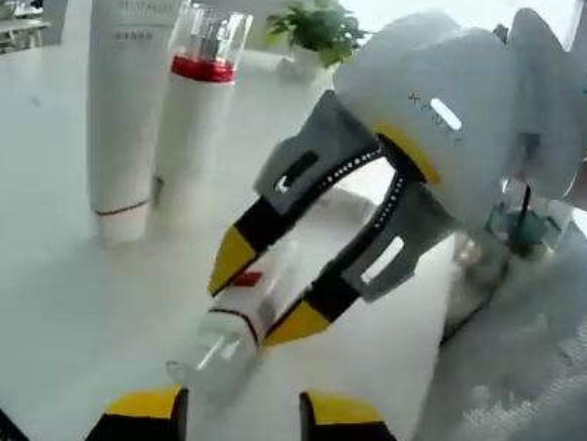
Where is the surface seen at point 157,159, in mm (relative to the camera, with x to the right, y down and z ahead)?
(-93, -44, 200)

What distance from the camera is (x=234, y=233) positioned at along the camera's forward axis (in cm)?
16.5

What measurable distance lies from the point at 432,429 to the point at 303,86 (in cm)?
96.6

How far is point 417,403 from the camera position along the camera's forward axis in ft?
0.616

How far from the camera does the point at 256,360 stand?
0.173 meters

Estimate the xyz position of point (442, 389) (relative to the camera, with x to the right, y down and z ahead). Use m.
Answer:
(0.125, 0.129, 0.204)

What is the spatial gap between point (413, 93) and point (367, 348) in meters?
0.188

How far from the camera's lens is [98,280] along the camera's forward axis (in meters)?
0.169

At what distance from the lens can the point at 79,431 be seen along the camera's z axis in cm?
9.7

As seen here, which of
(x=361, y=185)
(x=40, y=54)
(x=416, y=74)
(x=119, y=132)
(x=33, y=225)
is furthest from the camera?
(x=40, y=54)

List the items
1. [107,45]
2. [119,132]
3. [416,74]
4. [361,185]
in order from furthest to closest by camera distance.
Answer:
[361,185] → [119,132] → [107,45] → [416,74]

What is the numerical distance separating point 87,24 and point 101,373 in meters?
2.759

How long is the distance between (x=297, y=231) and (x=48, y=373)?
23.4 cm

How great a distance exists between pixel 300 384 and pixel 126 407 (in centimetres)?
12.1

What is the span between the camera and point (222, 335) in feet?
0.480

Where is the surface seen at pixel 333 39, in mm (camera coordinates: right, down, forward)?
(155, -613, 932)

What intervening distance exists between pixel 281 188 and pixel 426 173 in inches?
3.31

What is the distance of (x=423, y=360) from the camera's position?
8.79 inches

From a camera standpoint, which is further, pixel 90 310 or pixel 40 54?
pixel 40 54

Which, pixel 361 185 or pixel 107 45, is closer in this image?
pixel 107 45

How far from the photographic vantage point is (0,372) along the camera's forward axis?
0.094 meters

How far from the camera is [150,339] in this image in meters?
0.155

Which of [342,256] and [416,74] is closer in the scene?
[416,74]
